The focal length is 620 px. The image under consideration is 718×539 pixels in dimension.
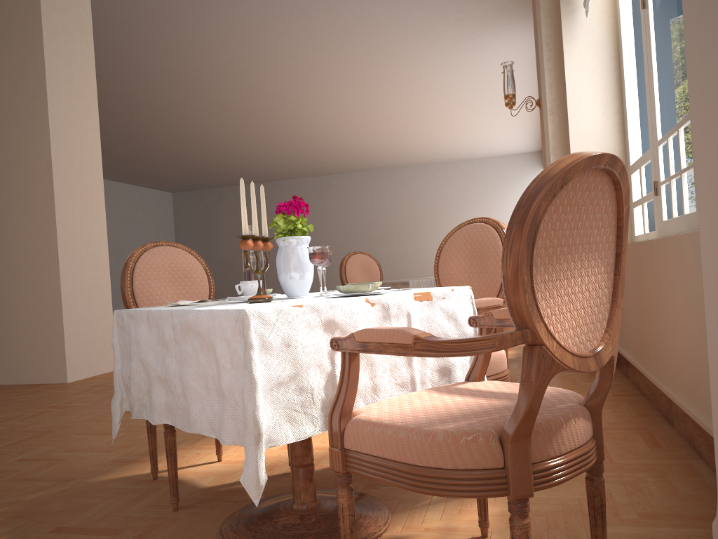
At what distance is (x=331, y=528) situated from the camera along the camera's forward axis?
1736 mm

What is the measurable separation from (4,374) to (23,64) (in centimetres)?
266

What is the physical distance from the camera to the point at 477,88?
1139 centimetres

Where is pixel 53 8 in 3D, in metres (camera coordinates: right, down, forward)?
(-2.64, -2.32, 5.37)

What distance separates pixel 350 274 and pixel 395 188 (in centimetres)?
1469

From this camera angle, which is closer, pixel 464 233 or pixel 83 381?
pixel 464 233

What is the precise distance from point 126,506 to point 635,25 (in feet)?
11.8

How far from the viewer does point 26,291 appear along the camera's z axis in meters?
5.32

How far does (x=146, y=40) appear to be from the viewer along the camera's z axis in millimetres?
8158

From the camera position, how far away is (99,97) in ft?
34.2

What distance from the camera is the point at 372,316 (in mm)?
1565

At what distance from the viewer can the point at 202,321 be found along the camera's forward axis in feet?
4.78

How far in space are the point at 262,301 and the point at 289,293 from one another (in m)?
0.19

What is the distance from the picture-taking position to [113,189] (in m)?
18.3

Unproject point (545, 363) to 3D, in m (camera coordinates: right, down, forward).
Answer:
(0.33, 0.15, 1.09)

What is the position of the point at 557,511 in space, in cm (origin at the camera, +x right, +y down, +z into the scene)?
(58, 69, 182)

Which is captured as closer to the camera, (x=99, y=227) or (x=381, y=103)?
(x=99, y=227)

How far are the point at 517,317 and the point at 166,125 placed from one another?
41.2 ft

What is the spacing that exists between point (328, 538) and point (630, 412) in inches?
72.4

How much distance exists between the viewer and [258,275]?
1633 mm

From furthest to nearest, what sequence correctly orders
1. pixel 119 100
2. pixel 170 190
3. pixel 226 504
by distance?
pixel 170 190 > pixel 119 100 > pixel 226 504

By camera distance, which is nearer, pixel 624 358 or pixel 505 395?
pixel 505 395

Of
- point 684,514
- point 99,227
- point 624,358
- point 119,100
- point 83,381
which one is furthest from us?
point 119,100
